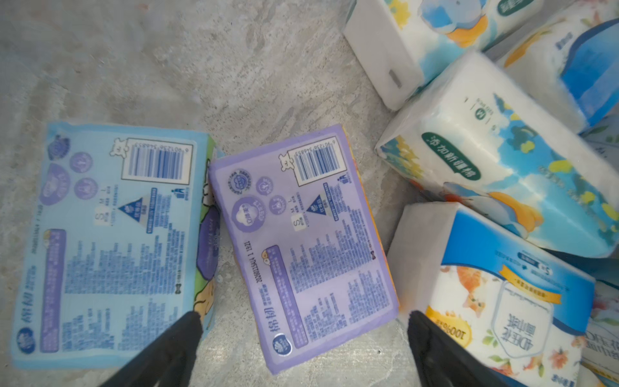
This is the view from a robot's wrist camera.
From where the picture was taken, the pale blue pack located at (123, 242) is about 125 mm away.
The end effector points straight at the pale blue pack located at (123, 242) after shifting 105 mm to the left and 9 mm up.
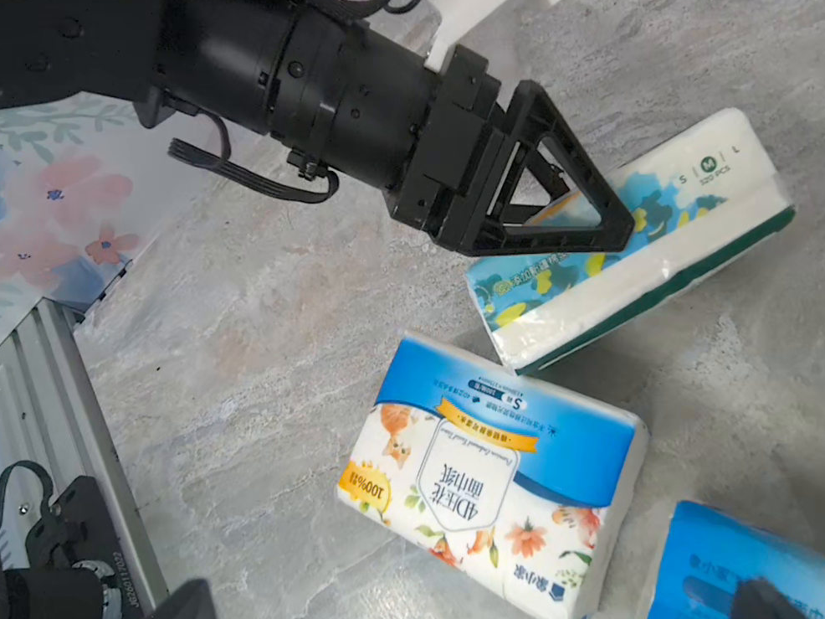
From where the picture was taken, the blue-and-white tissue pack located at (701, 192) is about 252 mm away.
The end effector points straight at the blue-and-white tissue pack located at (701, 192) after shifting 95 mm to the right and 13 mm up.
